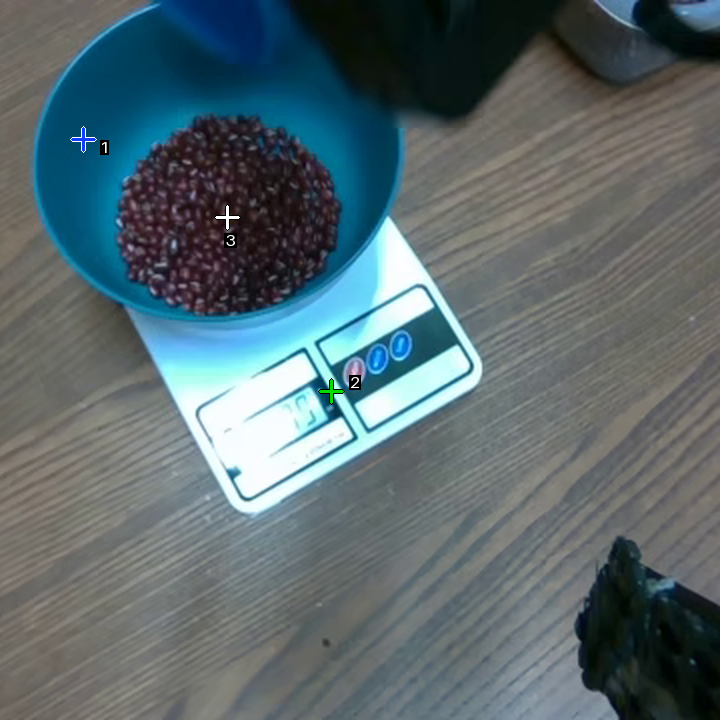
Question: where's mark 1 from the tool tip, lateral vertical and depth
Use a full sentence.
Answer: The end effector reaches mark 1 with its fingertips after moving 0.10 m left, 0.03 m up and 0.26 m forward.

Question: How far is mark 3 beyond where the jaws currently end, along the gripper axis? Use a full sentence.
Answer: Counting only the direction the gripper points, mark 3 is ahead of the jaw tips by 0.26 m.

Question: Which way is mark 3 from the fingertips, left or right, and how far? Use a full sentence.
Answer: Taken left-right from the claw, mark 3 is located 0.03 m left.

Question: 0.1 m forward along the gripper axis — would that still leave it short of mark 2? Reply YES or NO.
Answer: YES

